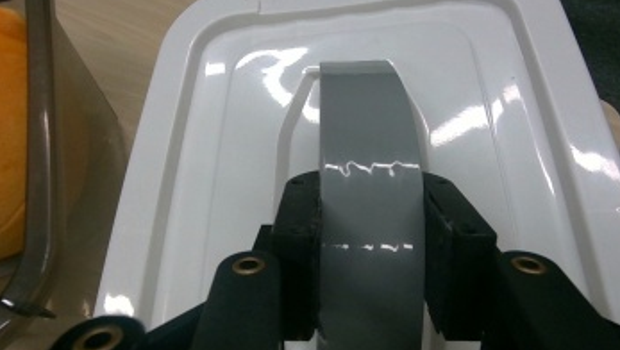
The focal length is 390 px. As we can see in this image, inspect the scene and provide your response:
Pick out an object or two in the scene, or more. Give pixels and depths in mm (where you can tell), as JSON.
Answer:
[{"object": "white lid", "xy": [222, 141], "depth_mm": 158}, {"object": "clear grey bin", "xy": [38, 141]}, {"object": "grey handle", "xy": [368, 168]}]

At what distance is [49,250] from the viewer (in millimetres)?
156

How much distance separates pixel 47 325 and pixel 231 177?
19.9 cm

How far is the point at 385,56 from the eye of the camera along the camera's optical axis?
6.39 inches

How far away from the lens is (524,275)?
62 millimetres

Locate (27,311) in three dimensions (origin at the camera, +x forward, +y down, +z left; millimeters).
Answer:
(146, 50, 102)

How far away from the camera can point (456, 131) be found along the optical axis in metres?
0.134

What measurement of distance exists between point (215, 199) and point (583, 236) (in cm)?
11.4

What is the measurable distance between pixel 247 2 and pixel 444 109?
0.107 meters

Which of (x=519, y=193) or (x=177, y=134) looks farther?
(x=177, y=134)

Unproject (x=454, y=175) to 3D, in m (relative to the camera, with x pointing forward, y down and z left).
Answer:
(0.123, 0.000, -0.047)

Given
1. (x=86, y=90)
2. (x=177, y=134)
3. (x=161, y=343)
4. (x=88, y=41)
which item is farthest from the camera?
(x=88, y=41)

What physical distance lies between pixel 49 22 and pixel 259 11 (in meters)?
0.110

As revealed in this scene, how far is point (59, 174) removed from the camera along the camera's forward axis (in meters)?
0.172

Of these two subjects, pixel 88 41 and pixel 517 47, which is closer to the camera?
pixel 517 47

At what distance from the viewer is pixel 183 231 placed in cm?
13.7

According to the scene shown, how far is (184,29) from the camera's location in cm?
18.6

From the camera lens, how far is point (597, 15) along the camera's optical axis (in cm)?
129.8
